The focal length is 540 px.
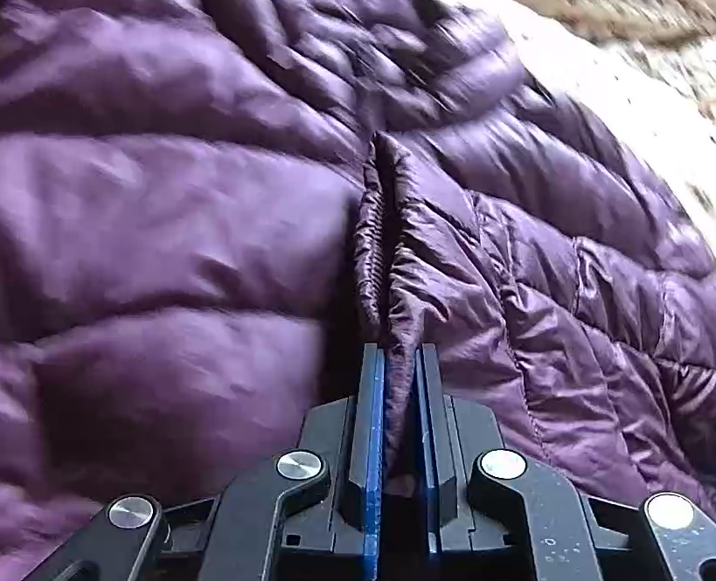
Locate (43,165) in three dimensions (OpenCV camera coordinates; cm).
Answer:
(-8.7, -3.2, 12.7)

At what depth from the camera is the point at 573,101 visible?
0.850ft

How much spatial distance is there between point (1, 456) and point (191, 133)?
0.112 meters

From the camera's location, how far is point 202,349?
0.130 metres

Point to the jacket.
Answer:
(385, 246)

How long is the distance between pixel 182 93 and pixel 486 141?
0.131 metres

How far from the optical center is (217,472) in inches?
4.83

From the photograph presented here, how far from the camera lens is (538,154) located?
0.752 ft

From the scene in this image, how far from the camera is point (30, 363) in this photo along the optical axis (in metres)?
0.115

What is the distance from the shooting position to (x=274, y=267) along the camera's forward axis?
0.155m

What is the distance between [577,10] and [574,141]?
679 mm

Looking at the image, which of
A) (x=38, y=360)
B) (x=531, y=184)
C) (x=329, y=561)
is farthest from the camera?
(x=531, y=184)

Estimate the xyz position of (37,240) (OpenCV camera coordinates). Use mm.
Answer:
(-81, -10, 118)

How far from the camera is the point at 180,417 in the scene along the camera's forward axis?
12.3 cm

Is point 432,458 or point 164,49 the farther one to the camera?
point 164,49

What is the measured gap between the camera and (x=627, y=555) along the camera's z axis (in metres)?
0.068

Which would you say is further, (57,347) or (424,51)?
(424,51)

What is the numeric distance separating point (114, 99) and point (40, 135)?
27mm
